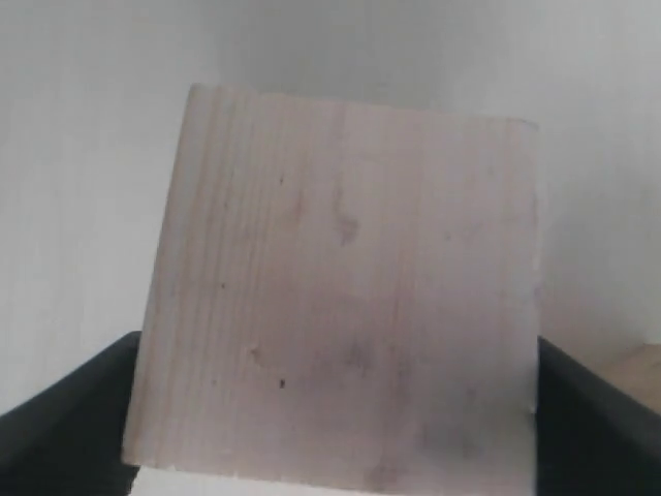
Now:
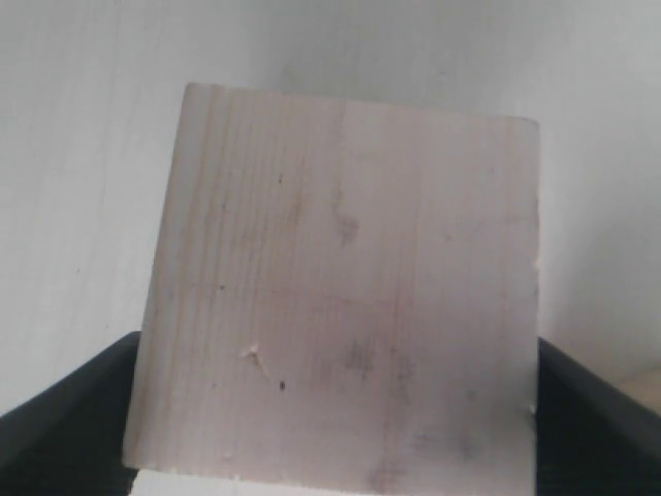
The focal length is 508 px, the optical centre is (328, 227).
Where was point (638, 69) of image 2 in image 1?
[571, 56]
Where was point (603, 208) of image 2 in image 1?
[552, 196]
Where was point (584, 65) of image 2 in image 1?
[516, 59]
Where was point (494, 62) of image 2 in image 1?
[428, 67]
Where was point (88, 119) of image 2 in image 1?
[33, 171]
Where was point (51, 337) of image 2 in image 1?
[17, 394]
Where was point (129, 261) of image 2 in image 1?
[88, 308]
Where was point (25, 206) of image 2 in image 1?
out of view
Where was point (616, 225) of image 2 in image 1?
[567, 212]
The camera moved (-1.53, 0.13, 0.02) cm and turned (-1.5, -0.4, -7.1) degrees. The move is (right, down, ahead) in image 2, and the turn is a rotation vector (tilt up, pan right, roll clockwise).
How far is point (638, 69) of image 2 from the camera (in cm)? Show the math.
Same point in image 1: (571, 56)
Lens distortion: small
Without the rotation = (571, 56) rotated by (1.5, 0.4, 7.1) degrees = (598, 73)
Parallax in x = 598 - 638 = -40 px
Pixels from centre = 598 - 328 = 270 px
Depth = (focal length * move right - pixels from centre * move ahead) / parallax = (508 * (-1.53) - 270 * 0.02) / (-40) = (-777.24 - 5.4) / (-40) = -782.64 / (-40) = 19.6 cm
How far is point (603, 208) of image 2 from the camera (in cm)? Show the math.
Same point in image 1: (552, 196)
Lens distortion: small
Without the rotation = (552, 196) rotated by (1.5, 0.4, 7.1) degrees = (559, 211)
Parallax in x = 559 - 603 = -44 px
Pixels from centre = 559 - 328 = 231 px
Depth = (focal length * move right - pixels from centre * move ahead) / parallax = (508 * (-1.53) - 231 * 0.02) / (-44) = (-777.24 - 4.62) / (-44) = -781.86 / (-44) = 17.8 cm
